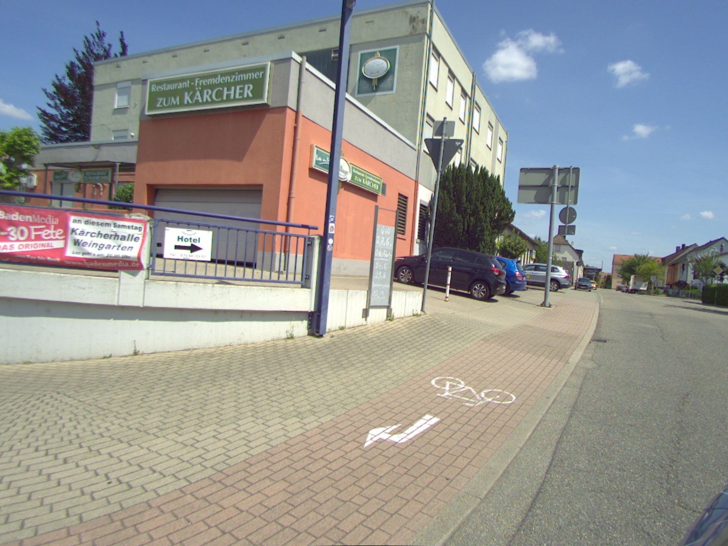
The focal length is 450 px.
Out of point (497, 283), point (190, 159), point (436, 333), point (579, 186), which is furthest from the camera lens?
point (579, 186)

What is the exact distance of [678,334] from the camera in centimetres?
1094

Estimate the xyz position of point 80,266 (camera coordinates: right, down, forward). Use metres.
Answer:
(-3.70, -0.09, 5.98)

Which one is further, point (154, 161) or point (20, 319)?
point (154, 161)

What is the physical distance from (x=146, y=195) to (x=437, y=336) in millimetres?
10306

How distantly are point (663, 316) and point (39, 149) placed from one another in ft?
104

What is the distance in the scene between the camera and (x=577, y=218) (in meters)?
15.4

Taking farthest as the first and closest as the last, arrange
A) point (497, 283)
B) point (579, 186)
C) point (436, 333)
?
point (579, 186) > point (497, 283) > point (436, 333)

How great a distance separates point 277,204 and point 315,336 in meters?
5.07

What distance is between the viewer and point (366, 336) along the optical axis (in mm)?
7154

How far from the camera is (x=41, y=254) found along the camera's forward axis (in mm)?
5880

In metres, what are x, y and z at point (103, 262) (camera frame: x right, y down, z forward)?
(-3.36, -0.13, 5.89)

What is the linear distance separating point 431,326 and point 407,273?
7.08 metres

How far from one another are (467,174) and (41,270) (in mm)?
16733

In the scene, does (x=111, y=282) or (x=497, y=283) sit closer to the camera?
(x=111, y=282)

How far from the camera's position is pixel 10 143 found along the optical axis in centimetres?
2280

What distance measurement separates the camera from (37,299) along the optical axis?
5840 millimetres

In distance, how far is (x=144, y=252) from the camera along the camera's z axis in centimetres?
604

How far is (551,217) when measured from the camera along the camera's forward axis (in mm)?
15519

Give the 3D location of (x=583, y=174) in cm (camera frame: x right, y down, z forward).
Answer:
(744, -322, 1517)

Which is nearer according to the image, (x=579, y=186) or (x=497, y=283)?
(x=497, y=283)

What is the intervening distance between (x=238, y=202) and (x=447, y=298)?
6226 mm

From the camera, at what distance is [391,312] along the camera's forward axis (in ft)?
27.5
